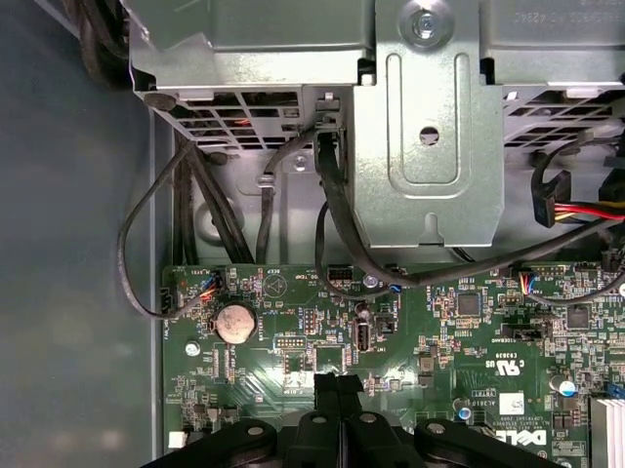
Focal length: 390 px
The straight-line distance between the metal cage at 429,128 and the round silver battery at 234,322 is 0.133 meters.
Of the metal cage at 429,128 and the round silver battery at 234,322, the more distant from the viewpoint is the round silver battery.
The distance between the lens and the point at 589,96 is 0.132 meters.
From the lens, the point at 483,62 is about 0.128 meters away.
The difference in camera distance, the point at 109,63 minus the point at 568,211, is -0.028 meters.
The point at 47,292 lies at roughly 0.122 meters from the camera.
